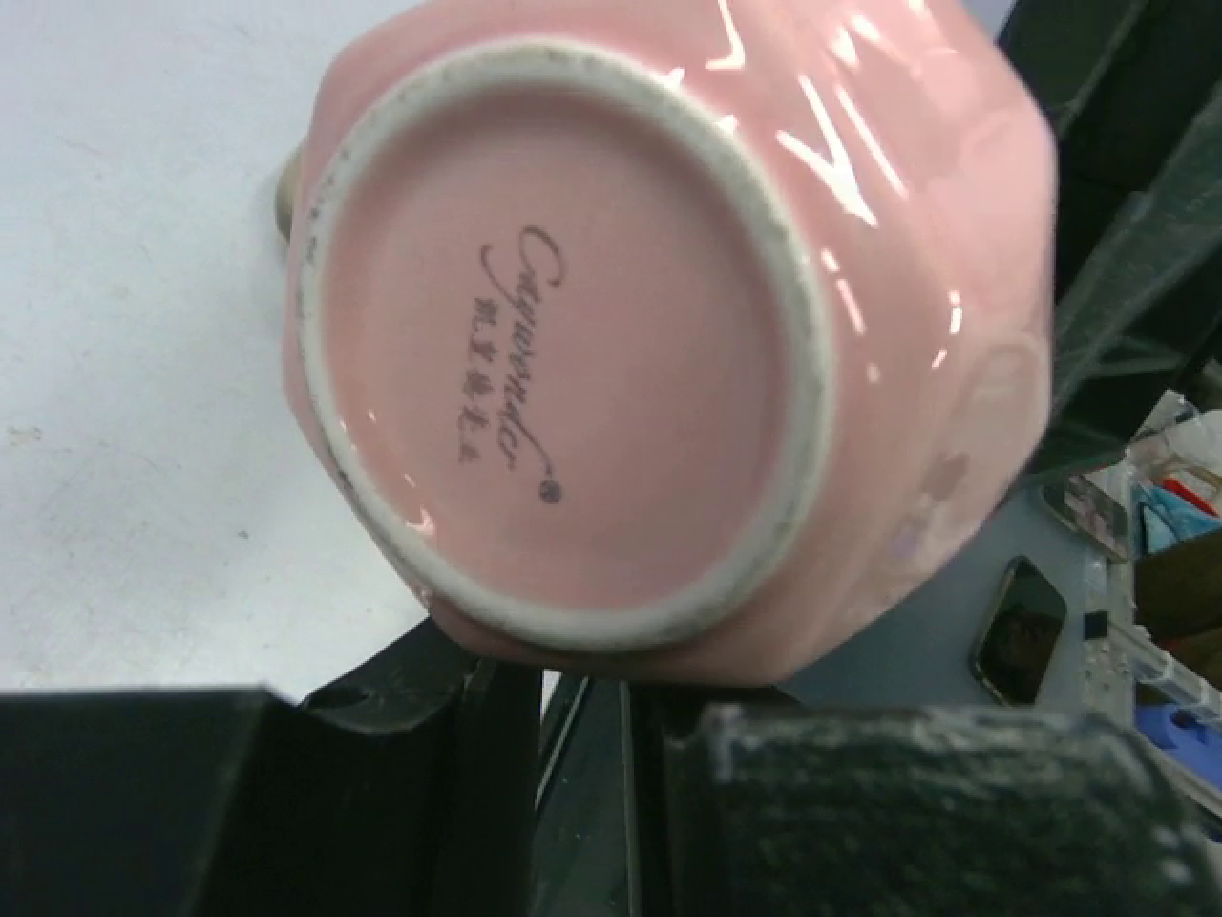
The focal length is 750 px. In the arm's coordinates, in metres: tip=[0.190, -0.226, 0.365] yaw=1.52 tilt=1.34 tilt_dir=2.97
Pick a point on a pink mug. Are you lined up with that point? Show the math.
Pink mug: at (673, 295)
Spot straight below the gripper: (327, 715)
Gap right in the image ~ -0.029 m (measured parallel to the ground, though from here the point appears right of the landing spot)
Gap up in the image ~ -0.002 m
Image right, in the arm's axes = (cos(yaw), sin(yaw)) = (cos(1.52), sin(1.52)) = (0.051, 0.999)
Image up, in the arm's axes = (-sin(yaw), cos(yaw)) = (-0.999, 0.051)
Move = gap right * image right + gap up * image up = -0.029 * (0.051, 0.999) + (-0.002) * (-0.999, 0.051) = (0.001, -0.029) m
New position = tip + move = (0.190, -0.226) + (0.001, -0.029) = (0.191, -0.255) m
Length of the move = sqrt(0.001**2 + (-0.029)**2) = 0.029 m
Lined up (within 0.02 m)? 0.029 >= 0.02, so no
